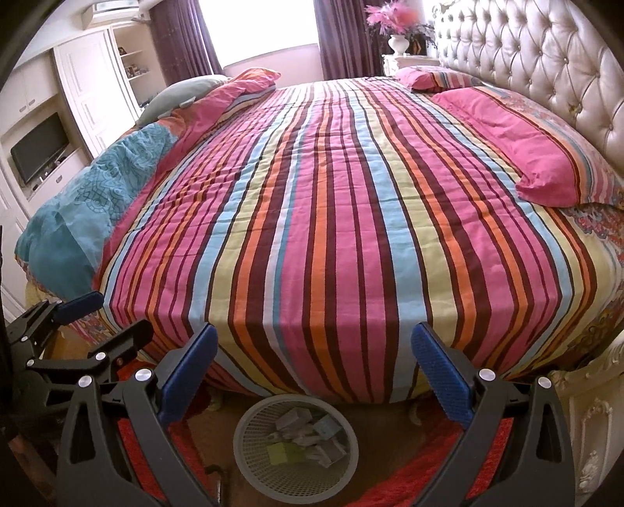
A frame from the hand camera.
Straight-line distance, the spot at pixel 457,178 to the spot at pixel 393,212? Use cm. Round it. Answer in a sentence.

The spot at pixel 457,178 and the spot at pixel 393,212 sit about 16 centimetres from each other.

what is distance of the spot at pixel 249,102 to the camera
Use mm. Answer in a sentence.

From the lens, the spot at pixel 249,102 is about 991 millimetres away.

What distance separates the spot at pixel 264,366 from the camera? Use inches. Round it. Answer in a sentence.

The spot at pixel 264,366 appears at a camera distance of 12 inches.

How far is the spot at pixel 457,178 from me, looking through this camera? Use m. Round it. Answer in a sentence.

The spot at pixel 457,178 has a depth from the camera of 0.35 metres.

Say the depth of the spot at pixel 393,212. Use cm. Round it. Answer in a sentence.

From where the picture was taken, the spot at pixel 393,212 is about 32 centimetres away.

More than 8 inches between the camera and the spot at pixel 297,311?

Yes

